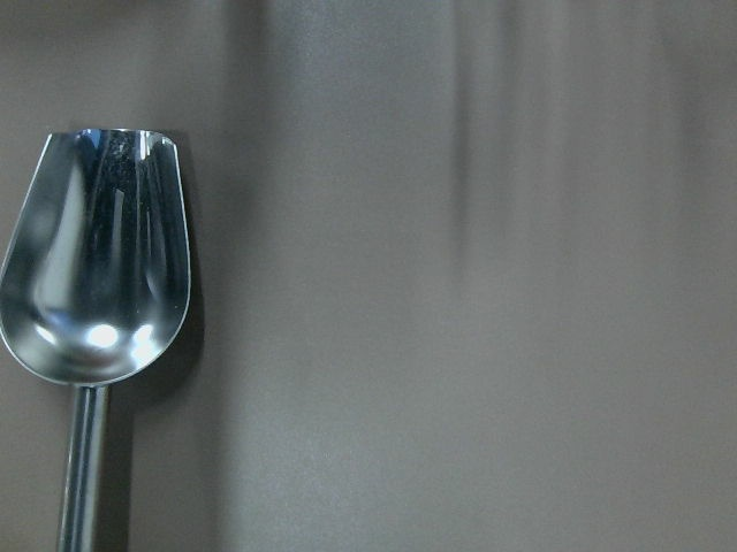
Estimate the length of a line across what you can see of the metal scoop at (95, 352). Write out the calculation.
Actual span: about 21.3 cm
Opposite edges: (95, 129), (95, 529)
Apparent span = 529 - 129 = 400 px
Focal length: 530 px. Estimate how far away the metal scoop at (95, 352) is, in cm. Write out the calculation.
Distance = focal length * actual span / apparent span = 530 * 21.3 / 400 = 28.2 cm
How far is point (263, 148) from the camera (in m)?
0.324
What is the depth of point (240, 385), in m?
0.324
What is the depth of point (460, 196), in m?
0.335
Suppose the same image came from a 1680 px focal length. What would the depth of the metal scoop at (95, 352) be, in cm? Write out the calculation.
Distance = focal length * actual span / apparent span = 1680 * 21.3 / 400 = 89.5 cm
